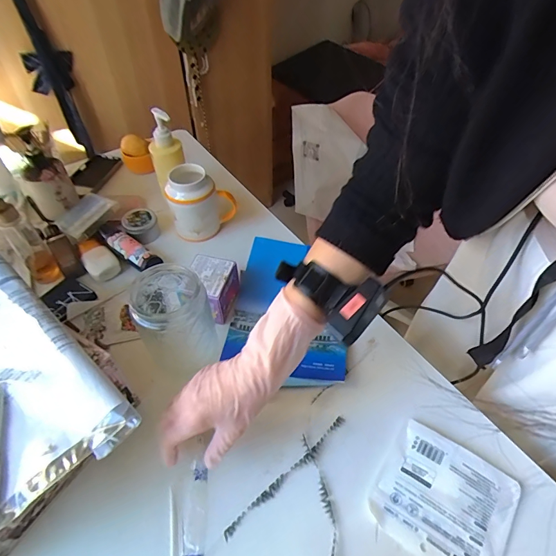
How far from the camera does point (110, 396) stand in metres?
0.364

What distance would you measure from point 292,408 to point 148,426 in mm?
184

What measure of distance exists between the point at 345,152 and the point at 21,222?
784 millimetres

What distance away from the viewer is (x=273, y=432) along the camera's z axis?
0.472 metres

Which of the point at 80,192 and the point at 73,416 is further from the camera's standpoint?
the point at 80,192

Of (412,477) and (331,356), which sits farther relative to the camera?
(331,356)

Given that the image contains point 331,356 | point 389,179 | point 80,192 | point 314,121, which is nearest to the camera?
point 389,179

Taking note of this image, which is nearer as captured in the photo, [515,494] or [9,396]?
[9,396]

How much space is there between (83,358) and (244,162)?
135.7 centimetres

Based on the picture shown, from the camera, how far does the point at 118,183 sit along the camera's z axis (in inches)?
31.93

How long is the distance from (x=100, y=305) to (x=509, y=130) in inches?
22.13

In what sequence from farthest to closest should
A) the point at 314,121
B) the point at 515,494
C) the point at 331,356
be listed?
1. the point at 314,121
2. the point at 331,356
3. the point at 515,494

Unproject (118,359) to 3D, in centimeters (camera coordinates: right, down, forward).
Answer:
(-22.4, 11.4, 53.7)

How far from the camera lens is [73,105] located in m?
1.054

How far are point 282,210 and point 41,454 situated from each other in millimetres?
1568

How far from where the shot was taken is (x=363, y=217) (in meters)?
0.373

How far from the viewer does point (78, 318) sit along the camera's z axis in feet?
1.875

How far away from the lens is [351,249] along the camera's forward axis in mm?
378

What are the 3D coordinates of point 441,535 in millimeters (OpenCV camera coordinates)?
(170, 269, 399)

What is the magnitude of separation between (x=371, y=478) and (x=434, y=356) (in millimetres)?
350

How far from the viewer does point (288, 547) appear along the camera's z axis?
1.302 ft

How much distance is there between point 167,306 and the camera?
54.9 cm

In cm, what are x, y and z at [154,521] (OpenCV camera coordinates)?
(-13.4, 26.4, 41.5)
